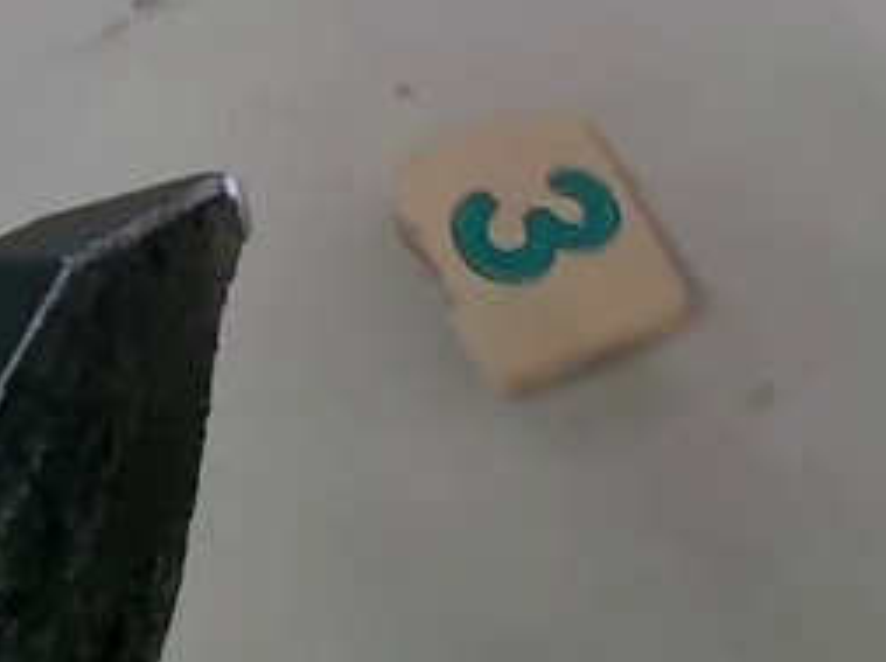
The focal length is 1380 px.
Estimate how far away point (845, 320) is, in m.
0.166
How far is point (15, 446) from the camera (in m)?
0.066
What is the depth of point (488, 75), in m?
0.187
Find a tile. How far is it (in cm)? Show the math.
Position in the image: (527, 215)
Edge pixels: (447, 293), (640, 193)
Apparent size = √((640 - 447)² + (293 - 193)²) = 217 px
Physical size ≈ 2.7 cm
Depth = focal length · physical size / apparent size = 1380 · 2.7 / 217 = 17.2 cm
